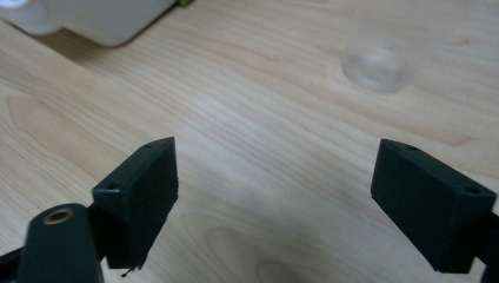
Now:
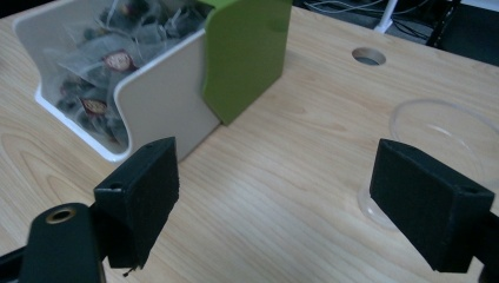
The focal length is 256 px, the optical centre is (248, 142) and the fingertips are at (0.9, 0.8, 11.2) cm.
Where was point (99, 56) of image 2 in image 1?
out of view
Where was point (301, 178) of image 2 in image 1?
[273, 50]
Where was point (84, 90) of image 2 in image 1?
out of view
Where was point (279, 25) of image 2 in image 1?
out of view
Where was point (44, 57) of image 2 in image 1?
out of view
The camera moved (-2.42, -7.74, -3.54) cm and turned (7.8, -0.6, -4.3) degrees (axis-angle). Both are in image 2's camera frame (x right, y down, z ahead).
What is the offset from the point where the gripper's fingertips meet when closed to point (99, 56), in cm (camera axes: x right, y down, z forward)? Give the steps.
Match in image 1: out of view, so can't triangulate
Estimated depth ≈ 20.1 cm
Right of the camera = (x − centre x) × depth / focal length = (99 − 248) × 20.1 / 256 = -11.7 cm
Down from the camera = (y − centre y) × depth / focal length = (56 − 142) × 20.1 / 256 = -6.8 cm
Offset = (right, down, depth) − fingertips = (-11.7, -6.8, 20.1) − (0.9, 0.8, 11.2) = (-12.6, -7.6, 8.9) cm
Between the fingers? no
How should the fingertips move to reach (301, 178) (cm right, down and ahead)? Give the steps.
Match in image 1: (273, 50)
Lens distortion: small
With the camera's turn undone = (273, 50) rotated by (-7.8, 0.6, 4.3) degrees = (280, 90)
Disparity in y = 90 − 178 = -88 px
Pixels from centre = 90 − 142 = -52 px
Depth = (focal length × move down − pixels from centre × move ahead) / disparity = (256 × (-7.74) − (-52) × (-3.54)) / (-88) = (-1981.44 − 184.08) / (-88) = -2165.52 / (-88) = 24.6 cm
Right of the camera = (x − centre x) × depth / focal length = (301 − 248) × 24.6 / 256 = 5.1 cm
Down from the camera = (y − centre y) × depth / focal length = (178 − 142) × 24.6 / 256 = 3.5 cm
Offset = (right, down, depth) − fingertips = (5.1, 3.5, 24.6) − (0.9, 0.8, 11.2) = (4.2, 2.7, 13.4) cm
Between the fingers? no
